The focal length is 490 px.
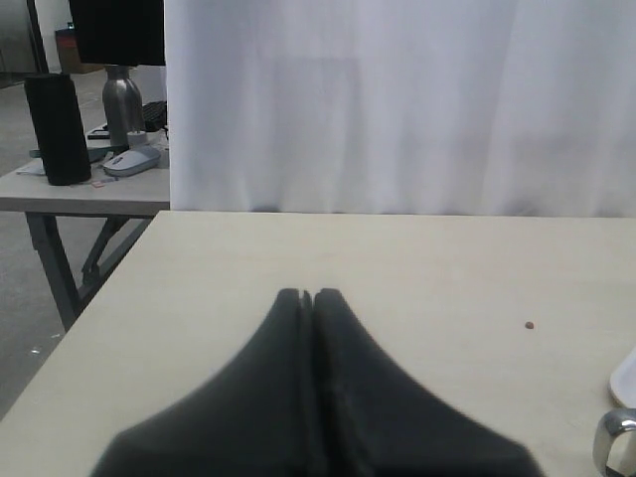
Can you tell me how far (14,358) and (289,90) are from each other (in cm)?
139.9

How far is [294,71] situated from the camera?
0.614 metres

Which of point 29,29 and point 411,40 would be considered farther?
point 29,29

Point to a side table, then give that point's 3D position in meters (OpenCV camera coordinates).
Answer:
(79, 189), at (-0.416, -0.048, 0.868)

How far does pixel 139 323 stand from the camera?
0.484 meters

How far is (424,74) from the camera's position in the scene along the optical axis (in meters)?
0.613

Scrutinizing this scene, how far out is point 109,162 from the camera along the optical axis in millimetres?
942

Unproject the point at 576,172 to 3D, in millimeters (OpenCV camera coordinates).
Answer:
(356, -60, 674)

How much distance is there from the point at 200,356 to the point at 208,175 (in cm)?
31.1

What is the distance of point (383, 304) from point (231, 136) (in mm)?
310

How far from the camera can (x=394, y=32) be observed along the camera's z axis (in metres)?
0.590

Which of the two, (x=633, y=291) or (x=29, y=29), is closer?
(x=633, y=291)

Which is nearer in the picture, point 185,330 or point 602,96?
point 185,330

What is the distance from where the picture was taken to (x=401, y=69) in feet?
2.002

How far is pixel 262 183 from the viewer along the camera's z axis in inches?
27.28

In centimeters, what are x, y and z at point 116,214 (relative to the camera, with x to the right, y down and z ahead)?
(-34.0, -0.4, 83.9)

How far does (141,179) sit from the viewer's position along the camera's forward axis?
2.996ft

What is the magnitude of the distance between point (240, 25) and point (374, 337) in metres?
0.393
